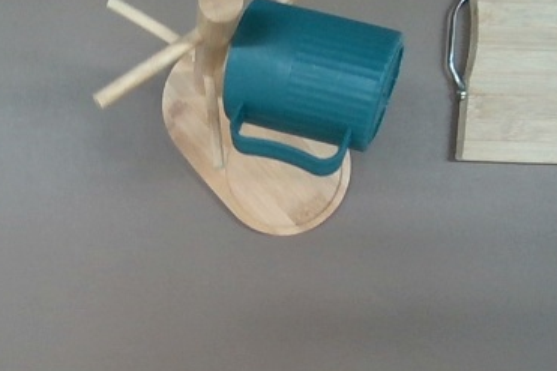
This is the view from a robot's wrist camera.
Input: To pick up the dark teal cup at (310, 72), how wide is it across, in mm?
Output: About 97 millimetres.
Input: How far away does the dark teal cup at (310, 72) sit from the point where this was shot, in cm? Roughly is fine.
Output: Its depth is about 34 centimetres.
